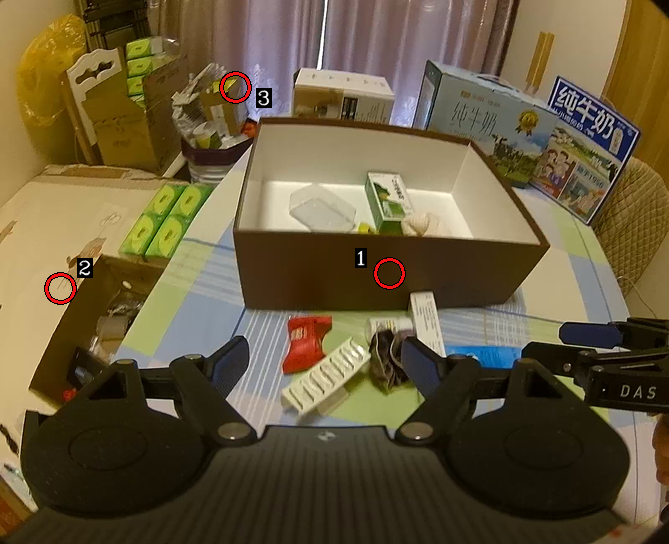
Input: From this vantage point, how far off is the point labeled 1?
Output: 30.5 cm from the camera.
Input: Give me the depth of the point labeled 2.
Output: 61.3 cm.
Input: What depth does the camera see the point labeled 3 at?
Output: Maybe 93.9 cm.
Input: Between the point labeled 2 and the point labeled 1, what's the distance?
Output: Somewhere around 84.4 cm.
